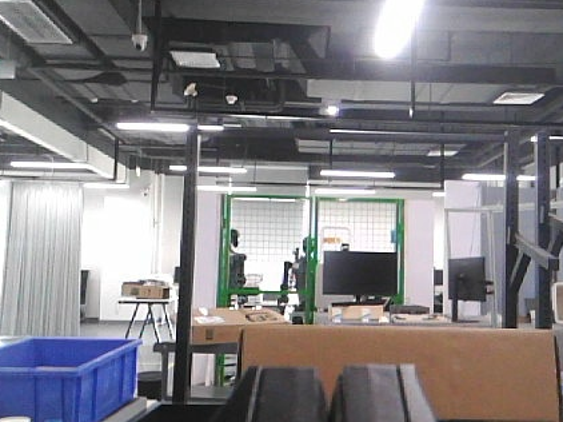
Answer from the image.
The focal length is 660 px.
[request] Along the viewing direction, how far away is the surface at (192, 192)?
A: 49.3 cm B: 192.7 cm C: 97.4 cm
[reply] B: 192.7 cm
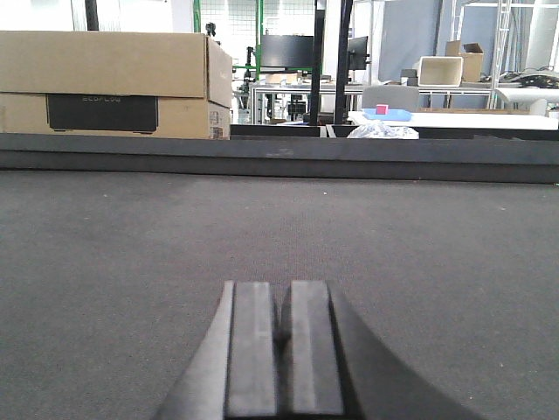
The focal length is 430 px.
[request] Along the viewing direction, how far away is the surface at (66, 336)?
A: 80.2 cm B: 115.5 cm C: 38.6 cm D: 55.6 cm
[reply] C: 38.6 cm
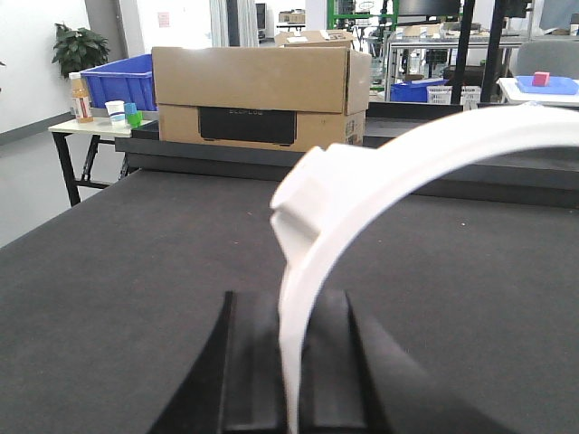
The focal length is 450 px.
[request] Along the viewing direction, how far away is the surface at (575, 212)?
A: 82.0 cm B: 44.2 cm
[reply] A: 82.0 cm
